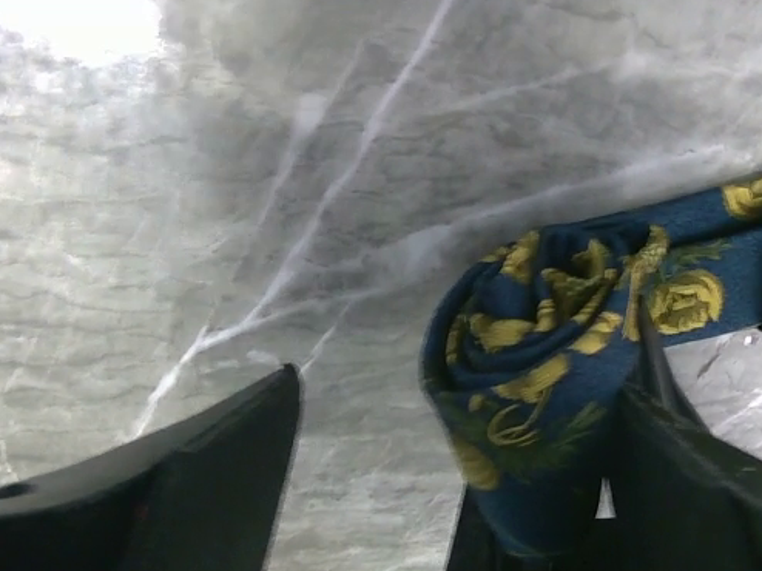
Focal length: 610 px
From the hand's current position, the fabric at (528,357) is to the right.
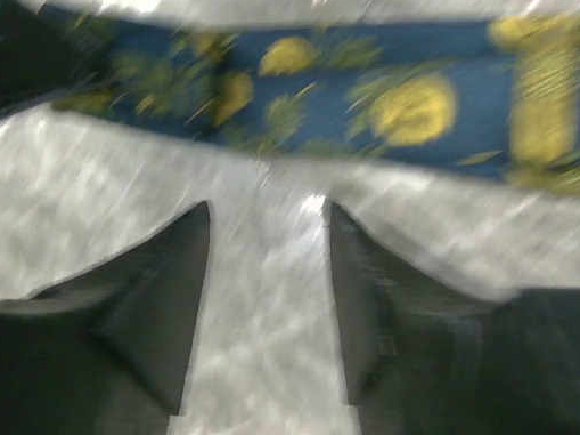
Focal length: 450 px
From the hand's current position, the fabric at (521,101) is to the right.
